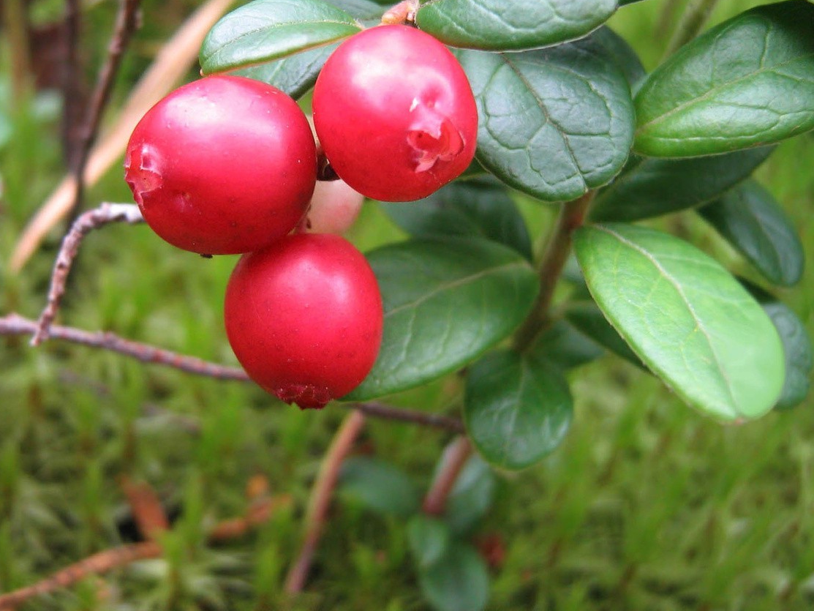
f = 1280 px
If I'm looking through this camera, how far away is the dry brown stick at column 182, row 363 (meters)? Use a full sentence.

Along the camera's viewing axis, the dry brown stick at column 182, row 363 is 0.084 m out.

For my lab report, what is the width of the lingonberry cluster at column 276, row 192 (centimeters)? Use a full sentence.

From the image, the width of the lingonberry cluster at column 276, row 192 is estimated at 1.6 cm.

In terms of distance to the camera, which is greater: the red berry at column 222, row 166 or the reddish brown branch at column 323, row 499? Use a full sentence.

Comparing the red berry at column 222, row 166 with the reddish brown branch at column 323, row 499, the object at greater depth is the reddish brown branch.

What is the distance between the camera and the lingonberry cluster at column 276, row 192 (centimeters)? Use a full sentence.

The lingonberry cluster at column 276, row 192 lies at roughly 5.7 cm from the camera.

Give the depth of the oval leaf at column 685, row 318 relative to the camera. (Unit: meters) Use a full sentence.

From the viewpoint of this photo, the oval leaf at column 685, row 318 is 0.061 m away.

